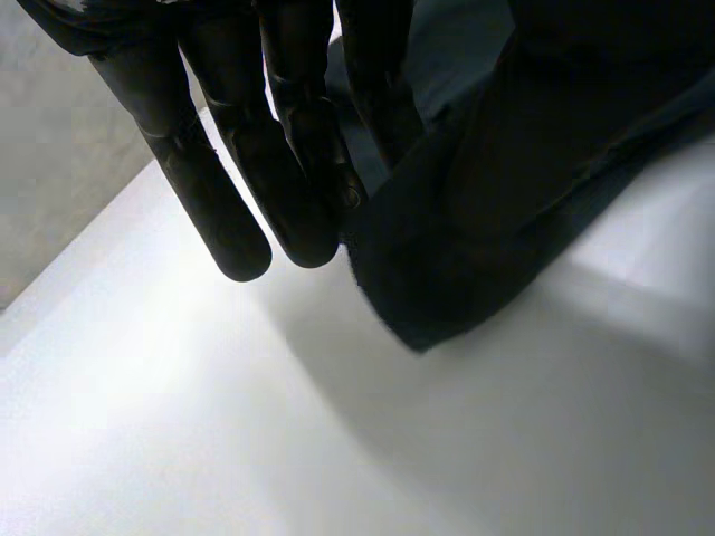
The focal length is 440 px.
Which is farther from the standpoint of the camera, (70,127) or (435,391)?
(70,127)

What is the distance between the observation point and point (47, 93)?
0.464m

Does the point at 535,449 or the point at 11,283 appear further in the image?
the point at 11,283

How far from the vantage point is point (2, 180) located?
472 millimetres

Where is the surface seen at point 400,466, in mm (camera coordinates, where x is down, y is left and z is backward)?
(54, -12, -121)

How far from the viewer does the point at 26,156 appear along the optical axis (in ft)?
1.559

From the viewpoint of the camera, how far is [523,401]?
0.381 ft

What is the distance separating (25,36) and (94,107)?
82 millimetres

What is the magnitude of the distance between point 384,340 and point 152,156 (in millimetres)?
493

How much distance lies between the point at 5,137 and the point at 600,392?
584 mm

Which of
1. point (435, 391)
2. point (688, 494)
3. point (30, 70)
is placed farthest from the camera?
point (30, 70)

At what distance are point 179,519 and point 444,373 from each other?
10.7cm

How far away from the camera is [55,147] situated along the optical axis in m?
0.485

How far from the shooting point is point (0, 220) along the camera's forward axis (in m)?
0.484

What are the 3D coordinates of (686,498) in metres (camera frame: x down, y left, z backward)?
(0.046, -0.067, -0.089)

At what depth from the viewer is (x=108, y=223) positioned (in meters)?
0.466

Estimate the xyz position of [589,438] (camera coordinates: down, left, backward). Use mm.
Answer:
(40, -55, -104)

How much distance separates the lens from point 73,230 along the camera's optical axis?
1.714 feet

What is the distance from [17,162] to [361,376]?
51.7cm

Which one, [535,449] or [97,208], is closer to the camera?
[535,449]

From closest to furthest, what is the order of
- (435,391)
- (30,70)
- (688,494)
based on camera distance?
(688,494) < (435,391) < (30,70)

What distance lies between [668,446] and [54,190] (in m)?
0.595

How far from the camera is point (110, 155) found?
20.26 inches
